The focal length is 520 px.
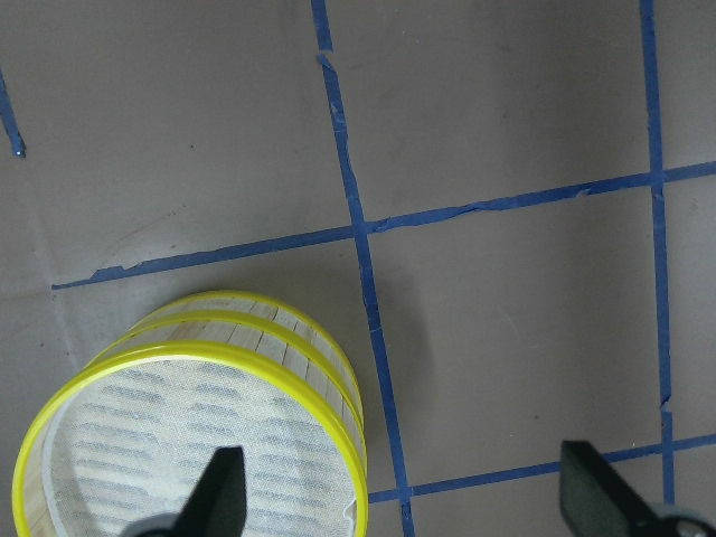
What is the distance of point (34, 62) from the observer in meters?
0.376

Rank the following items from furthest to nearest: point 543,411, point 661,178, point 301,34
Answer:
1. point 543,411
2. point 661,178
3. point 301,34

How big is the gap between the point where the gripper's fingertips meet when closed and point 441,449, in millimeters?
316

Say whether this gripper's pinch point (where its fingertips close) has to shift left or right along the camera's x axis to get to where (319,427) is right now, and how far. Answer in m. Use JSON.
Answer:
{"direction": "left", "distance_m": 0.039}

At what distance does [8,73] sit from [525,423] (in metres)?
0.491

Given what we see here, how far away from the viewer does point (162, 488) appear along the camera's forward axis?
35.8cm

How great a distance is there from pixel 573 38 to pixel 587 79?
0.105 feet

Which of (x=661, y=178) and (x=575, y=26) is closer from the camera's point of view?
(x=575, y=26)

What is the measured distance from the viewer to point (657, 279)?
424 millimetres

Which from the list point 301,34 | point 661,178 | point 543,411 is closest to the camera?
point 301,34

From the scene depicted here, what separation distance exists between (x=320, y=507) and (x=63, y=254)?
0.275 metres

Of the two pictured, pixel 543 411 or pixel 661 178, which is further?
pixel 543 411

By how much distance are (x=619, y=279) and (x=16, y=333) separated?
0.492m

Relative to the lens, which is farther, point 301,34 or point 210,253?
point 210,253

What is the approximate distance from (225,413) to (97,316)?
15.3cm

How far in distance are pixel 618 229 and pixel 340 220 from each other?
22.1 cm

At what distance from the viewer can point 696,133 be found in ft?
1.308

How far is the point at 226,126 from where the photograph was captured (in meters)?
0.389

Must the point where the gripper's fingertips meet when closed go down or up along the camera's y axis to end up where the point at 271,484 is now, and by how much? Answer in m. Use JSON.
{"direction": "down", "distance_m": 0.092}

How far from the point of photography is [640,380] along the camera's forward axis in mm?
444

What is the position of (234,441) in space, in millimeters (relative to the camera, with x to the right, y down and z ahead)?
(-85, 117, 352)

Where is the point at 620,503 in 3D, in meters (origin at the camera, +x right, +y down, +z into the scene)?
(0.057, 0.051, 0.113)

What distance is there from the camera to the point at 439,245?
41.3cm

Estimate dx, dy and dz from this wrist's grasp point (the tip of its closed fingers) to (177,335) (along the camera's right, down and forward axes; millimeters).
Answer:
(-125, -17, 161)

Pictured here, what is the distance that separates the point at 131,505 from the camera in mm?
360

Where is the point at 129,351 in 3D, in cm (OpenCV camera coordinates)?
(-13.5, 4.9, 30.5)

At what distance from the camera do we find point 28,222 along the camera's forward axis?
40.1 cm
